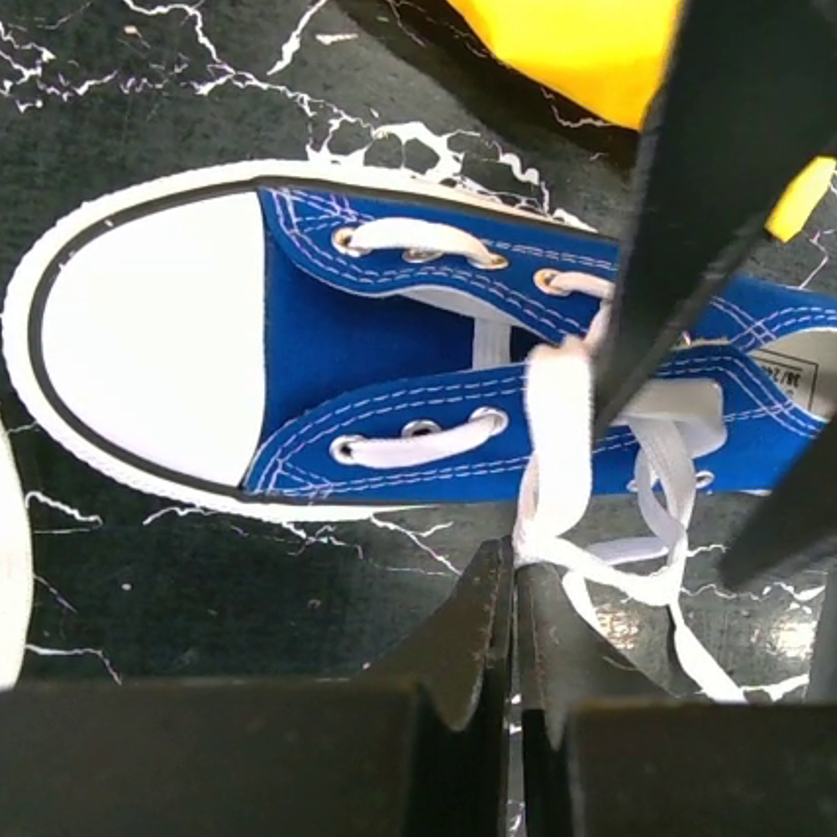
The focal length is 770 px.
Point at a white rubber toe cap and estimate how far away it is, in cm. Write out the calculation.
Position in the image: (155, 312)
Edges: (152, 214), (152, 461)
Span in the image = 461 − 214 = 247 px
Physical span ≈ 5.5 cm
Depth = focal length × physical span ÷ span in the image = 770 × 5.5 ÷ 247 = 17.1 cm
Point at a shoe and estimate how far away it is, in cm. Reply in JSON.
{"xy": [259, 340], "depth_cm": 17.1}
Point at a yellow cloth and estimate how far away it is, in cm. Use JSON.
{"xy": [594, 46], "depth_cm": 20.7}
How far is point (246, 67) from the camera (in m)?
0.204
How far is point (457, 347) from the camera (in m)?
0.187
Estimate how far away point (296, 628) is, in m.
0.222
